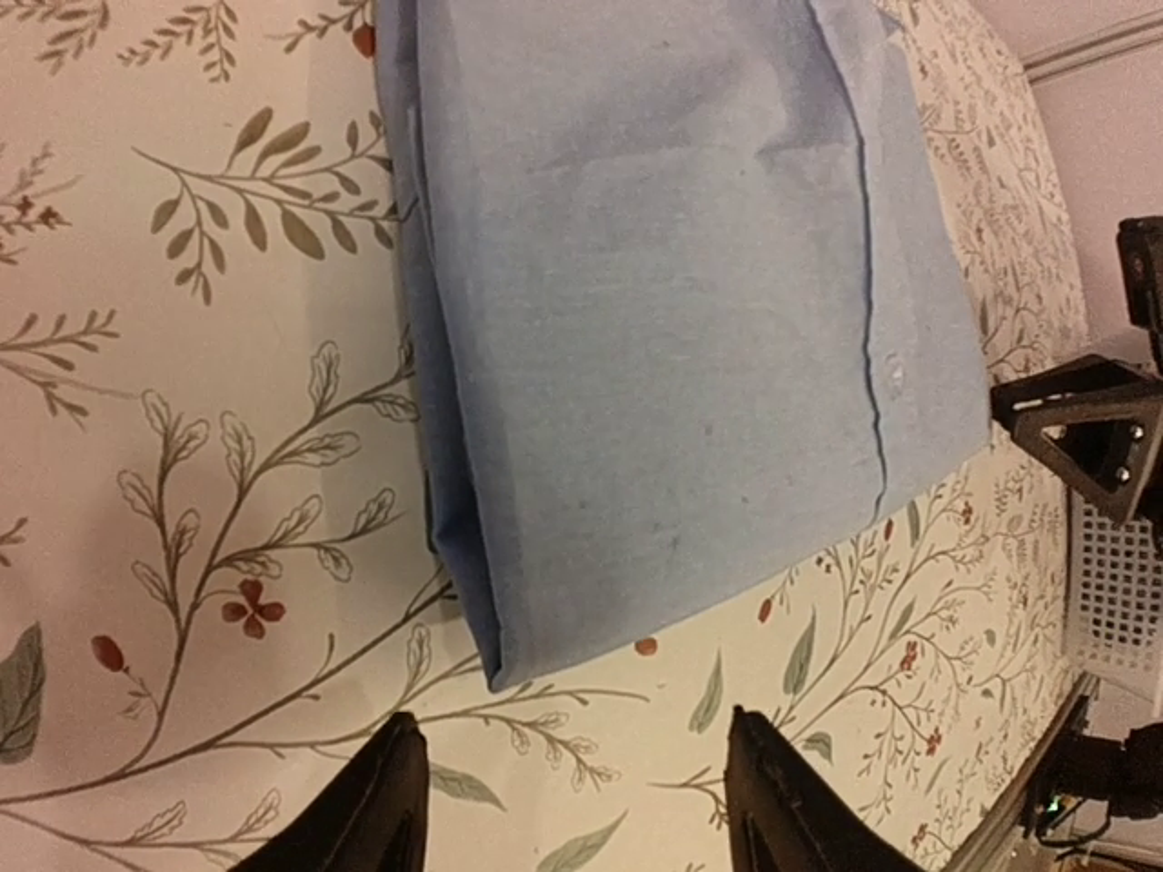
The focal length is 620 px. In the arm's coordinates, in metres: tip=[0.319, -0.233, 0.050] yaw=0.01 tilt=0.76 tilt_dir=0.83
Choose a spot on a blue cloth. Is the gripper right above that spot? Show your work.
Blue cloth: pixel (696, 335)
Going straight down, the gripper lands at: (485, 682)
Gap right in the picture: about 0.048 m
Gap up in the picture: about 0.078 m
Picture right, in the arm's axes = (cos(yaw), sin(yaw)) = (cos(0.01), sin(0.01)) = (1.000, 0.010)
Picture up, in the arm's axes = (-sin(yaw), cos(yaw)) = (-0.010, 1.000)
Move = gap right * picture right + gap up * picture up = 0.048 * (1.000, 0.010) + 0.078 * (-0.010, 1.000) = (0.047, 0.078) m
Goal = tip + move = (0.319, -0.233) + (0.047, 0.078) = (0.366, -0.155) m
Length of the move = sqrt(0.047^2 + 0.078^2) = 0.091 m
Lined up (within 0.02 m)? 0.091 >= 0.02, so no
